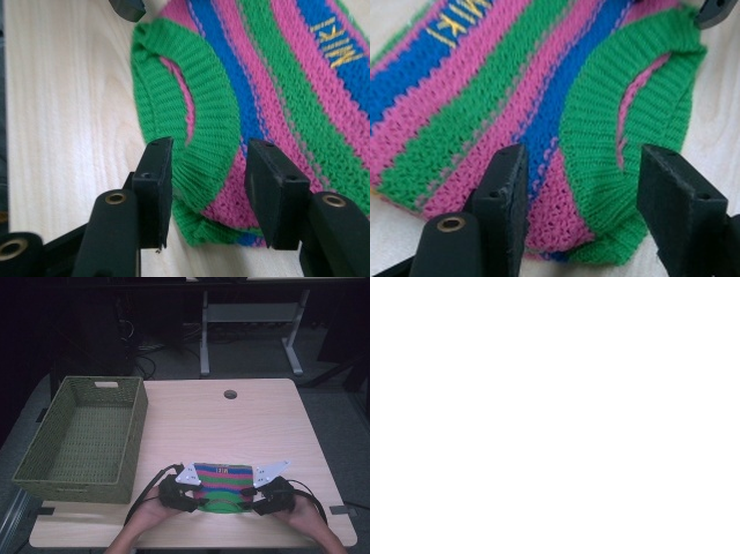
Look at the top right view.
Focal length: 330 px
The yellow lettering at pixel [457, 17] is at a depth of 14.4 cm.
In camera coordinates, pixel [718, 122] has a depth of 15.4 cm.
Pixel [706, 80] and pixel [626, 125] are 6.2 cm apart.
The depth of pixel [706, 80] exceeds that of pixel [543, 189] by 6.1 cm.
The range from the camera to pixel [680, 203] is 7.3 cm.
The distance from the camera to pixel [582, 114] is 12.8 cm.
